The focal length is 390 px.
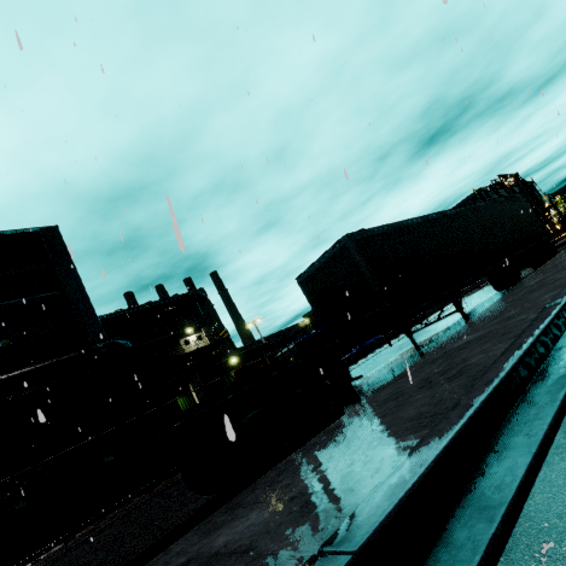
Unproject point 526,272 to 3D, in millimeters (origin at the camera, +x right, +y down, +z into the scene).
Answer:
(14981, -570, 23907)

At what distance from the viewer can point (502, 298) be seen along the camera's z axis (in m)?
10.2

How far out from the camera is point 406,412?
3929 millimetres

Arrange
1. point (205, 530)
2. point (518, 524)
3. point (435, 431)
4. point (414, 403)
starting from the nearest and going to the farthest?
point (518, 524), point (435, 431), point (205, 530), point (414, 403)

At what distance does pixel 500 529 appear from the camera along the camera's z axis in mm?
1775

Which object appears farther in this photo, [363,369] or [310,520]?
[363,369]

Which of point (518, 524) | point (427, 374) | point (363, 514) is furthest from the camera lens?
point (427, 374)

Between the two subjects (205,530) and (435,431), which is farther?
(205,530)

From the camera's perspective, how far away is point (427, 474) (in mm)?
2232

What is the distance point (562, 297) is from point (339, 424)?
11.6 feet

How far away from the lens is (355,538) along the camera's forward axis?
1.88 metres

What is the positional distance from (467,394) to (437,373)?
182cm

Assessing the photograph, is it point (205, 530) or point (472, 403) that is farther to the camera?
point (205, 530)

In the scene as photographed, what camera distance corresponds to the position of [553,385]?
3093mm

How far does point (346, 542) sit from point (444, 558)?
0.45 meters

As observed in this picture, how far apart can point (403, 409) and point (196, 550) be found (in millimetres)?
2390

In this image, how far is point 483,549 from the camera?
168 cm

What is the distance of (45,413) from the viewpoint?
13.5 metres

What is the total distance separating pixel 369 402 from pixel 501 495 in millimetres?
3709

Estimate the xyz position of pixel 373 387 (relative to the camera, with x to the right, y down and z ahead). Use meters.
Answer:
(2.52, 2.97, 10.69)

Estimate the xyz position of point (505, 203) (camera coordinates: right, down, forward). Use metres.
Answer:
(10.73, -3.77, 18.90)

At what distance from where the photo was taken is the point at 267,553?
2.34m

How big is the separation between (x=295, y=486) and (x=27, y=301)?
830 inches
